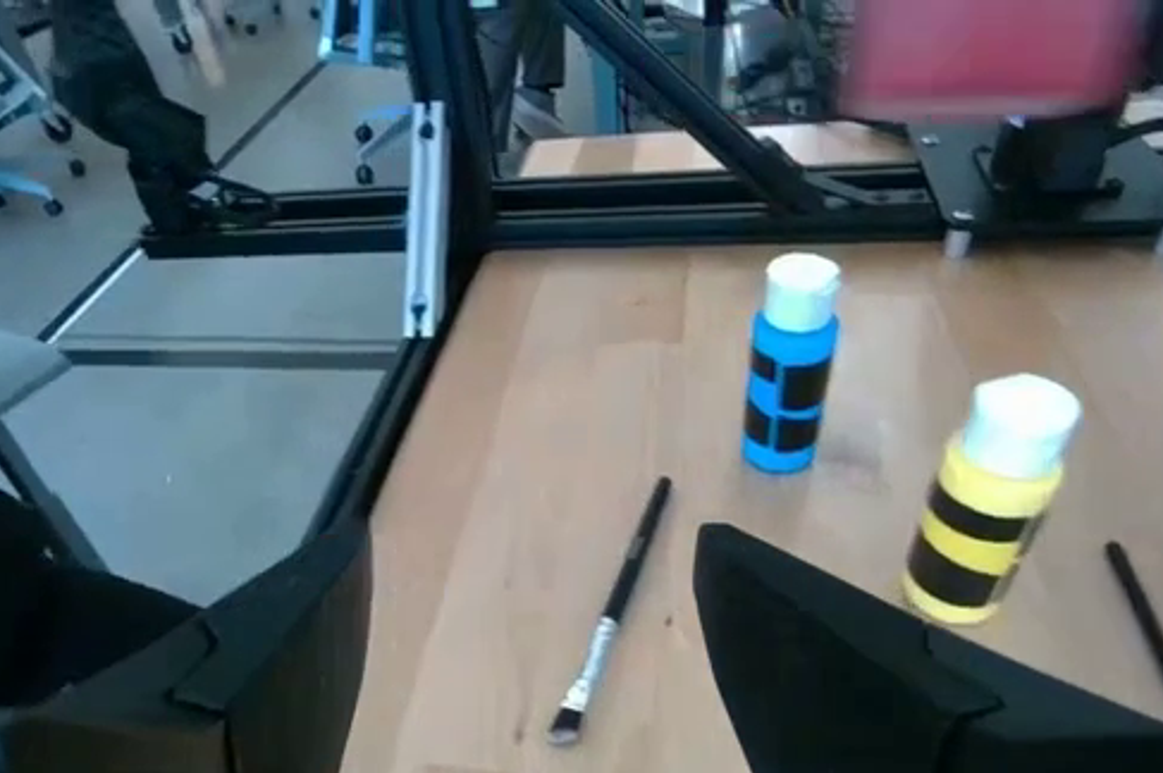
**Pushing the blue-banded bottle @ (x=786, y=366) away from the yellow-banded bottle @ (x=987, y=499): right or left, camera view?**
left

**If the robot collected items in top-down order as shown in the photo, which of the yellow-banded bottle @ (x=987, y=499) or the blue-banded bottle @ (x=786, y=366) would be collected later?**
the yellow-banded bottle

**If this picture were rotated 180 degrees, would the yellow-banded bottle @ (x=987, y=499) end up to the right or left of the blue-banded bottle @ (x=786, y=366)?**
left

